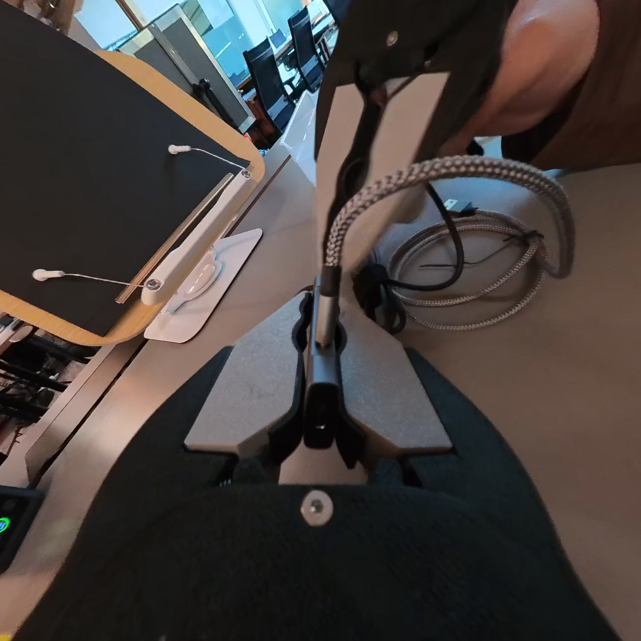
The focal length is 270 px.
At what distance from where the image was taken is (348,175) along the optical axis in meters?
0.152

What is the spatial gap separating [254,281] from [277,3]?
287.48 inches

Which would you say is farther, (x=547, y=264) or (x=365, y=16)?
(x=547, y=264)

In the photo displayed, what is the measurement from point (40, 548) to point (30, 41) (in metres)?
0.546

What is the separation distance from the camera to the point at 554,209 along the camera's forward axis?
0.094 metres

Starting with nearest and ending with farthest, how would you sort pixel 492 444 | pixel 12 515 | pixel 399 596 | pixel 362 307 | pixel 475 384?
pixel 399 596 → pixel 492 444 → pixel 475 384 → pixel 362 307 → pixel 12 515

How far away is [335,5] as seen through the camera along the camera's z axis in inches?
61.72

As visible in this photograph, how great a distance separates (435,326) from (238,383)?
149 mm

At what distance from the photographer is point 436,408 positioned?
7.3 cm

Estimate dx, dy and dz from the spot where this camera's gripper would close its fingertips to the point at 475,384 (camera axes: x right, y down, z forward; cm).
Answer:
(9.0, 5.2, 0.3)

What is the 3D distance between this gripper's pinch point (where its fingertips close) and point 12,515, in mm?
419

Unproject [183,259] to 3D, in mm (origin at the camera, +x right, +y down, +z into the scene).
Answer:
(-146, -65, 285)

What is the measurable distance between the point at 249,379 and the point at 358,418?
34 mm

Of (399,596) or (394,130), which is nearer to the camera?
(399,596)

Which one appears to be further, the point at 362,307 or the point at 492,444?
the point at 362,307

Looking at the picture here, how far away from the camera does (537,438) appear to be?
0.421 ft

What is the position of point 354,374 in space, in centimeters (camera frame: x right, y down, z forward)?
(1.1, 1.7, 8.4)

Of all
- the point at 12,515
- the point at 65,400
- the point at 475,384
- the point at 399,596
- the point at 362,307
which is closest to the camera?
the point at 399,596

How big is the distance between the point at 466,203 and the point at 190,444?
27.2cm

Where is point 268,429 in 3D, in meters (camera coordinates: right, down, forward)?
(-0.013, 0.027, 0.068)

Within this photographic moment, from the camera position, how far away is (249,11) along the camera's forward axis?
193.83 inches

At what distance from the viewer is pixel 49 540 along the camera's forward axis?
0.876 ft

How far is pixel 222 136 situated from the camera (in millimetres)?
375

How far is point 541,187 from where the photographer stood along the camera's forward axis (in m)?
0.079

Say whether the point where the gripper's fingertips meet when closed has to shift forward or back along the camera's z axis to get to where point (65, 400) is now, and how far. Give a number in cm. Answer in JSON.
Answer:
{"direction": "forward", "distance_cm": 30.6}

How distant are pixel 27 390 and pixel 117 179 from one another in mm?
3138

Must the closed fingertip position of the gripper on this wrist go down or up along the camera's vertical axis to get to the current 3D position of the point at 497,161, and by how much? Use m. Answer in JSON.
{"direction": "up", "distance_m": 0.026}
